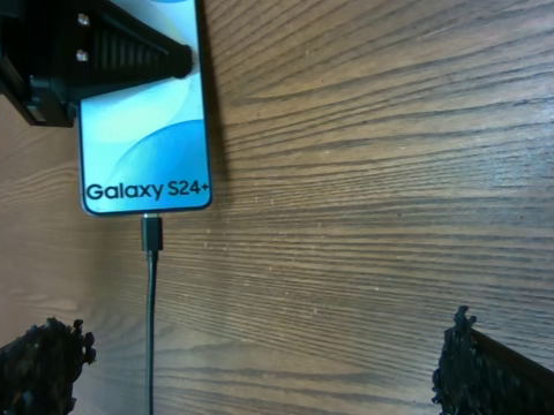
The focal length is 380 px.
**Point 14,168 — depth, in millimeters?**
Somewhere near 521 millimeters.

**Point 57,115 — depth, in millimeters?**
Somewhere near 224 millimeters.

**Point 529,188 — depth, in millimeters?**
Somewhere near 152 millimeters.

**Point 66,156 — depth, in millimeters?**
Somewhere near 407 millimeters.

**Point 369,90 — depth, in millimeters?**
Somewhere near 188 millimeters.

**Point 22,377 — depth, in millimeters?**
Somewhere near 71 millimeters.

